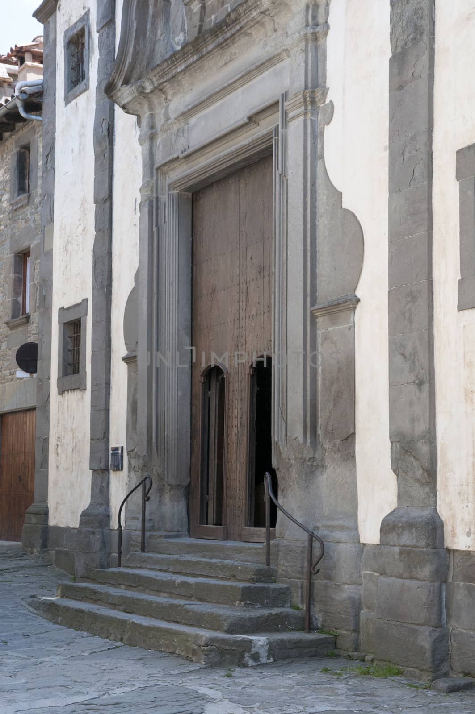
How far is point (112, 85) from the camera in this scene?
10.4m

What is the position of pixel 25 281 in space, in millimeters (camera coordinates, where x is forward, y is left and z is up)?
(15148, 3262, 1160)

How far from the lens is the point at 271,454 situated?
921cm

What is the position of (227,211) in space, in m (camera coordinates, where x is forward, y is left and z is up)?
(9.50, 0.09, 1.41)

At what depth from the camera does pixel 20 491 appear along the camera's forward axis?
47.3 ft

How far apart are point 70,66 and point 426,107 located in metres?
7.11

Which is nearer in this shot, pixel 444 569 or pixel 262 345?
pixel 444 569

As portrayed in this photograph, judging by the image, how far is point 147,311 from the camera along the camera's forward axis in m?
9.88

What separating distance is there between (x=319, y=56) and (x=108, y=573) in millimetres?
4851

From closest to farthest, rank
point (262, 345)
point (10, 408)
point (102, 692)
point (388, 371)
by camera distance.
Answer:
point (102, 692), point (388, 371), point (262, 345), point (10, 408)

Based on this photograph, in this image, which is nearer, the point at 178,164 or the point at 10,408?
the point at 178,164

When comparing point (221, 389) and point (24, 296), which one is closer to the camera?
point (221, 389)

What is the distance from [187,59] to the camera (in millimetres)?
9383

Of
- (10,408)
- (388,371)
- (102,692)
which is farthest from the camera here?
(10,408)

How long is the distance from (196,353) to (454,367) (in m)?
3.95

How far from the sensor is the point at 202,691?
5688 mm

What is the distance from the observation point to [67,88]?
40.8 ft

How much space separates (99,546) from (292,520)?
146 inches

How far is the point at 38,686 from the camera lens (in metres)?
5.87

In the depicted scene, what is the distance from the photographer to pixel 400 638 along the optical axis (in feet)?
20.5

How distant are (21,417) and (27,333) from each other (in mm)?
1246

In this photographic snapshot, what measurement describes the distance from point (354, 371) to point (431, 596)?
1.79 m

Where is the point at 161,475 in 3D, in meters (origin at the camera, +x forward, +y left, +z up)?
(9.64, 0.75, -1.16)
